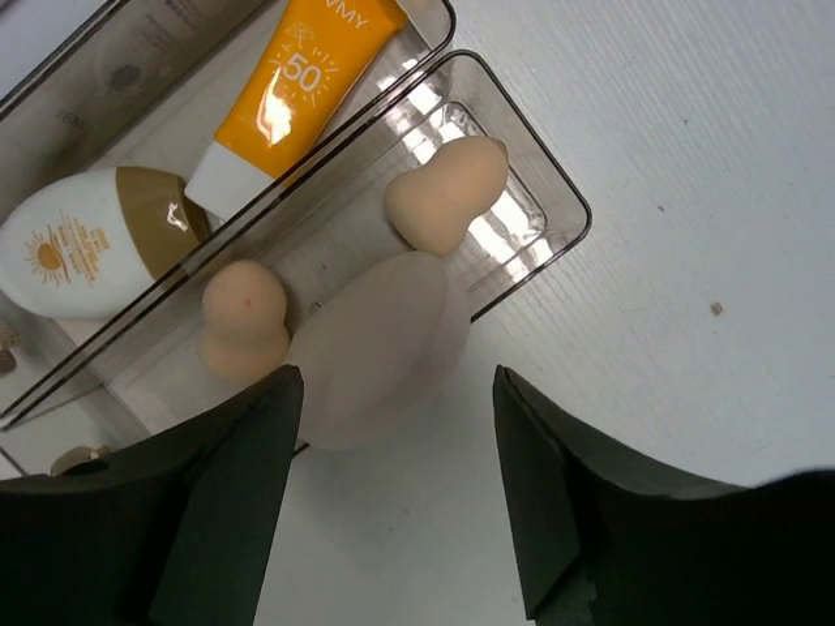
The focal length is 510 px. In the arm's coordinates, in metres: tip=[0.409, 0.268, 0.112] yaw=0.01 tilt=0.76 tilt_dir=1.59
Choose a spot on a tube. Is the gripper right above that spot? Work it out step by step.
Tube: pixel (326, 42)
Spot straight below the gripper: (399, 364)
Gap right in the picture ~ -0.032 m
Gap up in the picture ~ 0.119 m
Picture right, in the arm's axes = (cos(yaw), sin(yaw)) = (cos(0.01), sin(0.01)) = (1.000, 0.010)
Picture up, in the arm's axes = (-sin(yaw), cos(yaw)) = (-0.010, 1.000)
Move = gap right * picture right + gap up * picture up = -0.032 * (1.000, 0.010) + 0.119 * (-0.010, 1.000) = (-0.033, 0.119) m
New position = tip + move = (0.409, 0.268) + (-0.033, 0.119) = (0.376, 0.387) m
Length of the move = sqrt((-0.033)**2 + 0.119**2) = 0.123 m
Lined up (within 0.02 m)? 0.123 >= 0.02, so no
